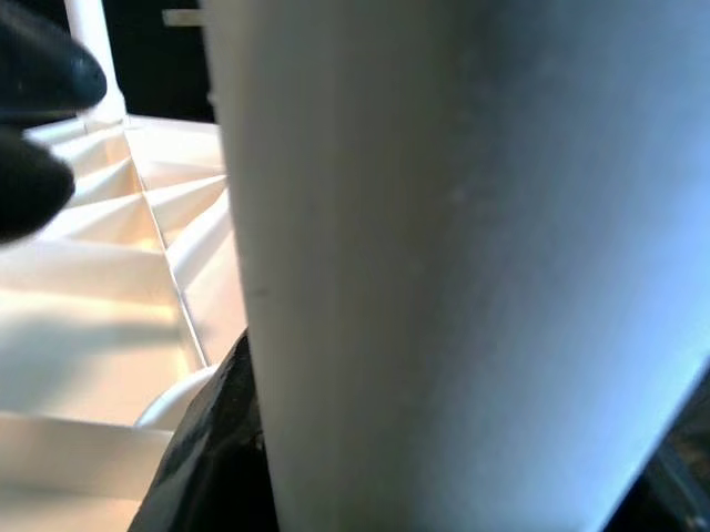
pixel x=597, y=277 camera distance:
4.7cm
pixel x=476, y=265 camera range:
4.7cm
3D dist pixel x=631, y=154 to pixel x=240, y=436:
5.6cm
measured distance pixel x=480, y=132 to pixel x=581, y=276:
1.9cm
